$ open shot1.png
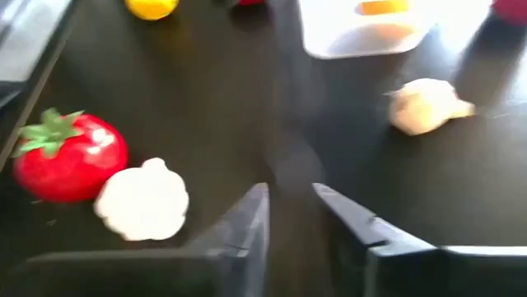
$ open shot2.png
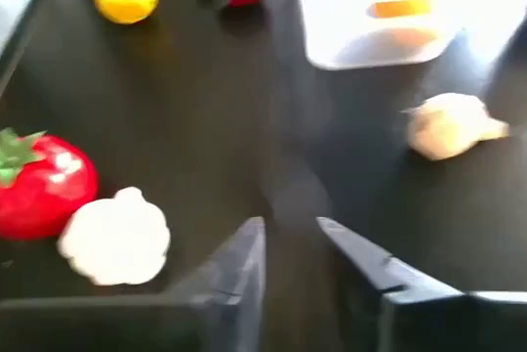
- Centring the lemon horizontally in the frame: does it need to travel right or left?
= right
